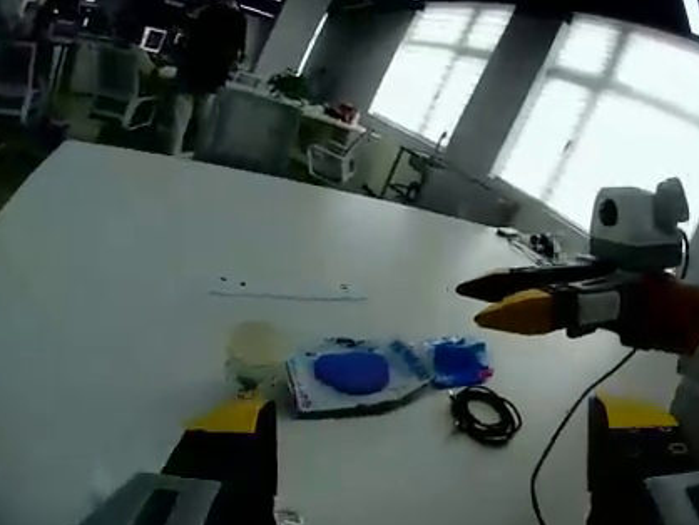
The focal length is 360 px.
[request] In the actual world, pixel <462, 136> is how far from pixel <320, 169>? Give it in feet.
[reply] The segment joining pixel <462, 136> and pixel <320, 169> has a length of 4.6 feet.
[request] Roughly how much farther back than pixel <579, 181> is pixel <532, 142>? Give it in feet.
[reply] The difference in camera distance, pixel <532, 142> minus pixel <579, 181>, is 1.2 feet.
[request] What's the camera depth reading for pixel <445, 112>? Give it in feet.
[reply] Relative to the camera, pixel <445, 112> sits at a depth of 11.1 feet.
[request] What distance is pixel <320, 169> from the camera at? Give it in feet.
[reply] Pixel <320, 169> sits 9.6 feet from the camera.
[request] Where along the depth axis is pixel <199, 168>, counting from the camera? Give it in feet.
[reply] In this image, the depth of pixel <199, 168> is roughly 3.1 feet.
